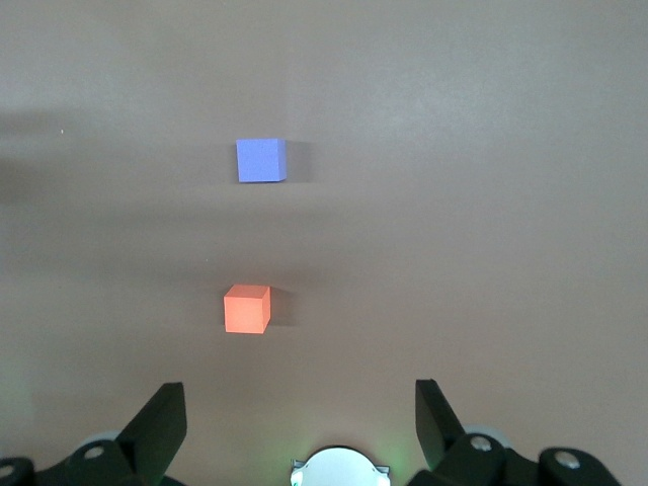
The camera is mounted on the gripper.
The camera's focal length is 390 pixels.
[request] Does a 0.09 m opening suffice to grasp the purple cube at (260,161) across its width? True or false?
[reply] True
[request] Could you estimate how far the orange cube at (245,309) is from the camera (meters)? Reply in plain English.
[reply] From where the picture was taken, the orange cube at (245,309) is about 0.616 m away.
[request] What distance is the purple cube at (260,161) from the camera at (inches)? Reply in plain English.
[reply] The camera is separated from the purple cube at (260,161) by 22.0 in.
